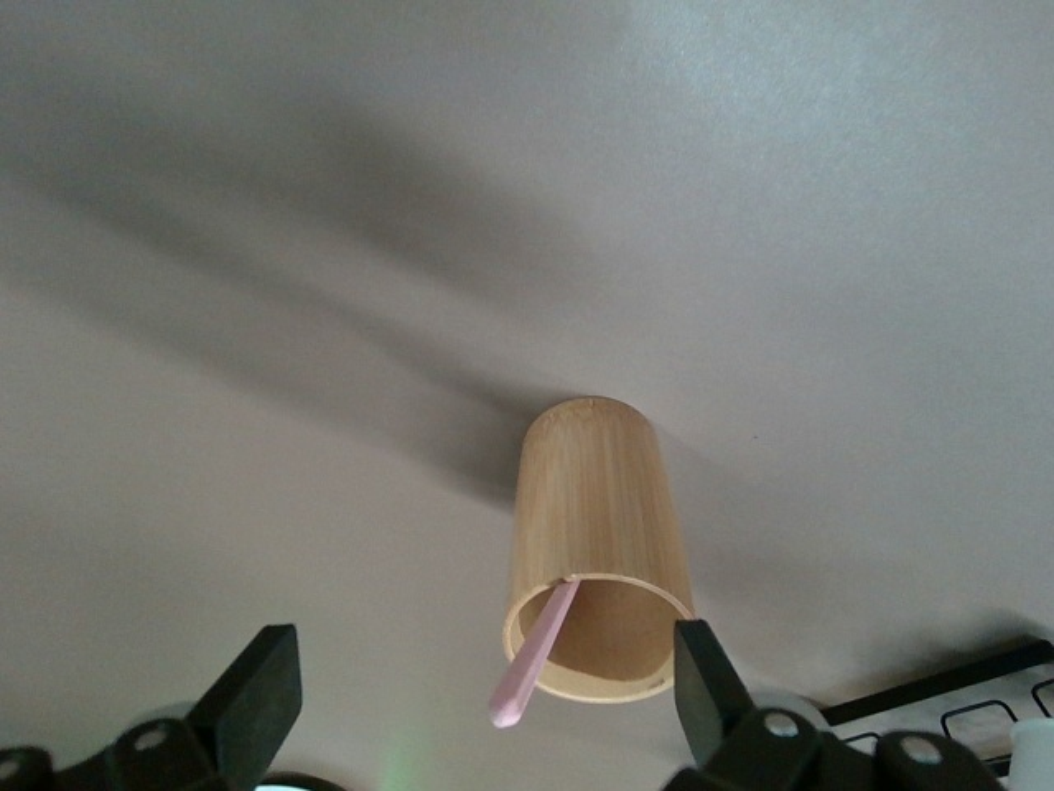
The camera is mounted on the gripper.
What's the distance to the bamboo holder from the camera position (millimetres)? 246
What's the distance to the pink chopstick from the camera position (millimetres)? 188
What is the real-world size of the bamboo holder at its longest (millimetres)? 144
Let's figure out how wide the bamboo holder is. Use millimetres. 74
